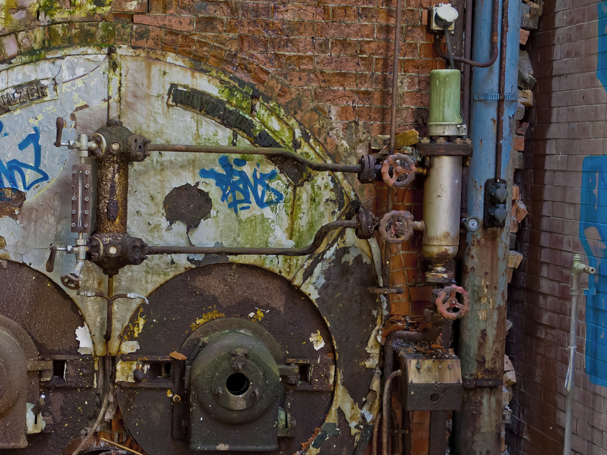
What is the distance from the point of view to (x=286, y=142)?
13.0 ft

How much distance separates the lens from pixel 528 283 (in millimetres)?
4486

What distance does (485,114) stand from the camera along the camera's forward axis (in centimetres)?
410

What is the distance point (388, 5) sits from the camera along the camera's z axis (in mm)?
4052

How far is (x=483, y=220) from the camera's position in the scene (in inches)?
162

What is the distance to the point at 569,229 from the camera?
411 centimetres

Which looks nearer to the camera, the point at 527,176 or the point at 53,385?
the point at 53,385

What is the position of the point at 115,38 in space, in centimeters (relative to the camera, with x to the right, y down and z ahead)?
(-85, -85, 378)

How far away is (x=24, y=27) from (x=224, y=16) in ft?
2.97

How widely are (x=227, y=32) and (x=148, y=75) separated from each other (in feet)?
1.39

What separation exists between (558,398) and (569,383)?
0.67 feet

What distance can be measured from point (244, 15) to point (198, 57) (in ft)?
0.95

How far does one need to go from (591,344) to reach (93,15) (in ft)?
8.89

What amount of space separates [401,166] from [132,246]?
1240mm

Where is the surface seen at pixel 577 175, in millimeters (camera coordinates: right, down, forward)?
(1271, -239, 4069)

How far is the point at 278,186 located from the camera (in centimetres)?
394

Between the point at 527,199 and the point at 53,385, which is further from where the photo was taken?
the point at 527,199

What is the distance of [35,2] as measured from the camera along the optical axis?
372 cm

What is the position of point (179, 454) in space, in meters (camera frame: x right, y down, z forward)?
(-0.58, 1.07, 3.89)

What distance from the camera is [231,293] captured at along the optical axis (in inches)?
155
